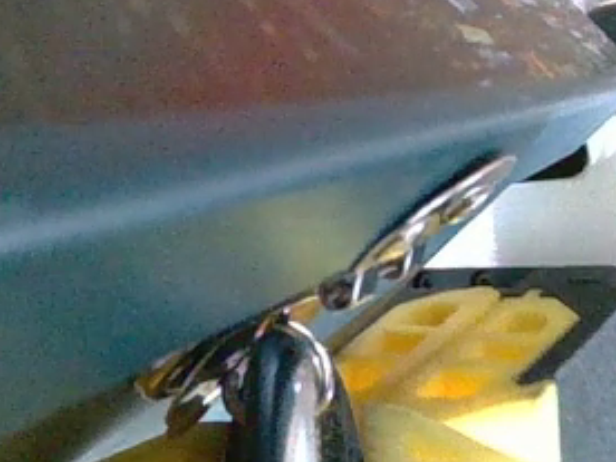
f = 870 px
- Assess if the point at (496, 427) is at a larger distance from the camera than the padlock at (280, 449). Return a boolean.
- True
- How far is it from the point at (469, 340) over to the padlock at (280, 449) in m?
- Approximately 0.086 metres.
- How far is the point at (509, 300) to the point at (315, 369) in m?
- Around 0.095 metres, point to point.
